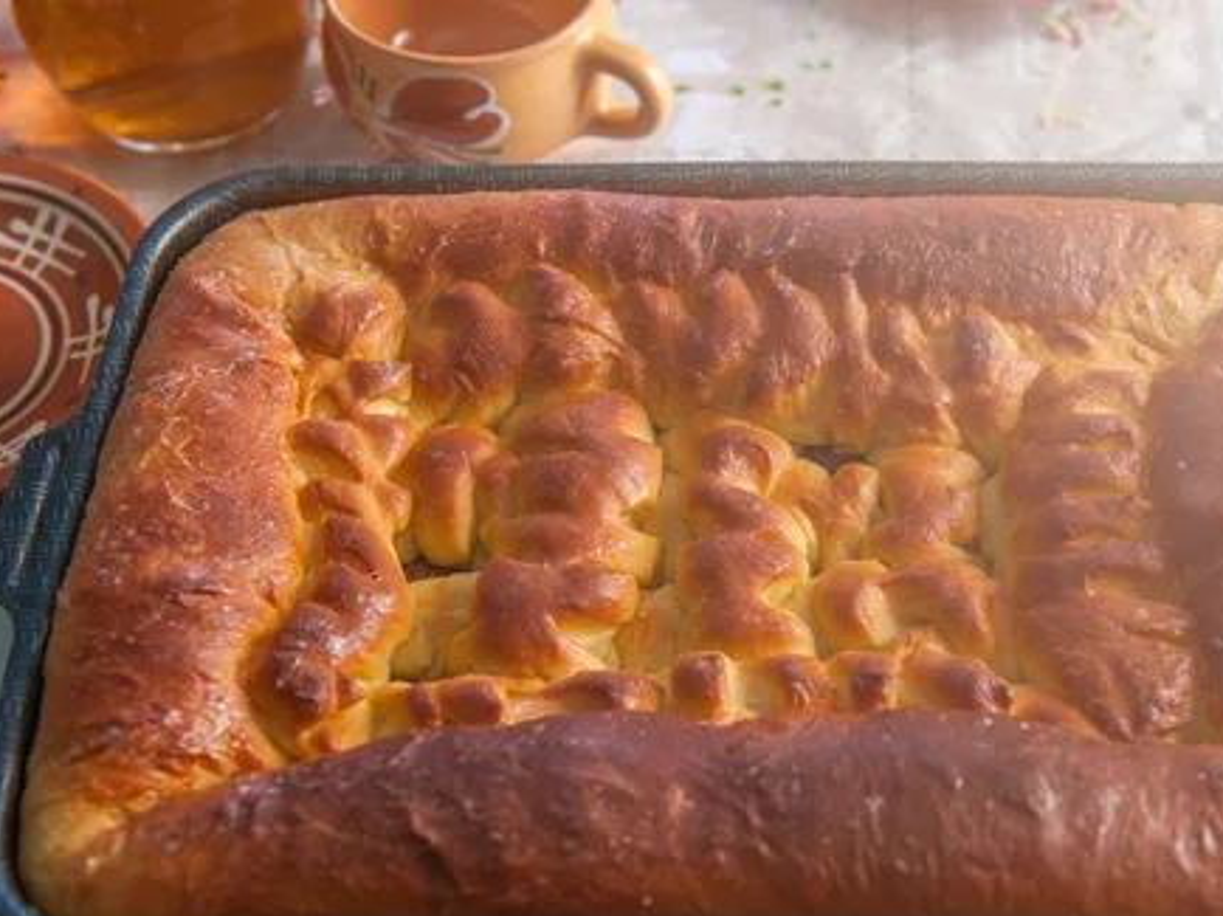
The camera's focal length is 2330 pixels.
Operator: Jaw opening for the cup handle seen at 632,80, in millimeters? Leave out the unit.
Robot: 24
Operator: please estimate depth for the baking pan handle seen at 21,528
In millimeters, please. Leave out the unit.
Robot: 614
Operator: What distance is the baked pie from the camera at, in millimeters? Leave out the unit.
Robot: 611
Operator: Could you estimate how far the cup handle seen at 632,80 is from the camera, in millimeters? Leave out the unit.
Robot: 751
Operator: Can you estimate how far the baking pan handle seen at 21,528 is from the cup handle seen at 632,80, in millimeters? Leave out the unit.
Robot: 252
